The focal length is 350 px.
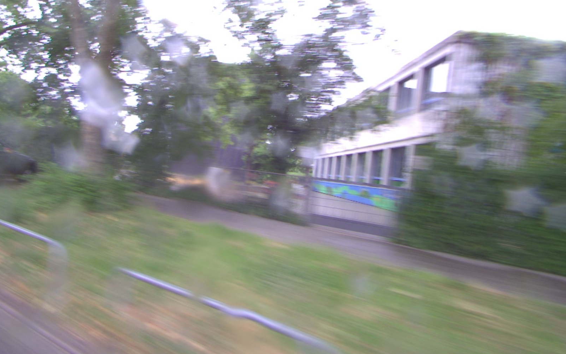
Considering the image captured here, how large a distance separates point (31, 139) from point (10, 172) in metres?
6.47

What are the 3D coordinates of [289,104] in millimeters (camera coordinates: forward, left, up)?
(11709, -221, 2313)

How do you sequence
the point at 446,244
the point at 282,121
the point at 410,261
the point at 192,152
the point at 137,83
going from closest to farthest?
the point at 410,261
the point at 446,244
the point at 282,121
the point at 192,152
the point at 137,83

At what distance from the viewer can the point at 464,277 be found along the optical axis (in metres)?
5.90

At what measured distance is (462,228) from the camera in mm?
7792

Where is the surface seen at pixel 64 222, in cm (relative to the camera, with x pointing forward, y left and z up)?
(674, 437, -87)

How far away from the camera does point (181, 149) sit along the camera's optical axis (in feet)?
38.1

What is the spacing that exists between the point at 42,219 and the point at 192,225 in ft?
9.63

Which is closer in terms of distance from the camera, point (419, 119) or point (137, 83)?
point (137, 83)

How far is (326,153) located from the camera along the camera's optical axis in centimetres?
3510

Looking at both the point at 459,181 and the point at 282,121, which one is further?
the point at 282,121

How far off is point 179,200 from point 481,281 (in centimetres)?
888

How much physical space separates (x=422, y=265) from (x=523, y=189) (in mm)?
2836

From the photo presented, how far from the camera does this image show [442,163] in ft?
26.7

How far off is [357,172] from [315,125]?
17134mm

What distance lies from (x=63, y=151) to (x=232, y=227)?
11381 mm

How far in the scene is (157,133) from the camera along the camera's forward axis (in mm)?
12090

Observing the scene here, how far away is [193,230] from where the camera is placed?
7221 millimetres

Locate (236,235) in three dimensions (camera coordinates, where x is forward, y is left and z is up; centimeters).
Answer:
(674, 90, -109)

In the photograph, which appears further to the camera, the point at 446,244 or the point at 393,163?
the point at 393,163

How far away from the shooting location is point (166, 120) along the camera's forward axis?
11.9 m

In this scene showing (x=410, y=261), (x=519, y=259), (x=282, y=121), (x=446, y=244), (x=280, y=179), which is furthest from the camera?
(x=280, y=179)

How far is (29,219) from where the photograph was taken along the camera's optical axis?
6149 millimetres
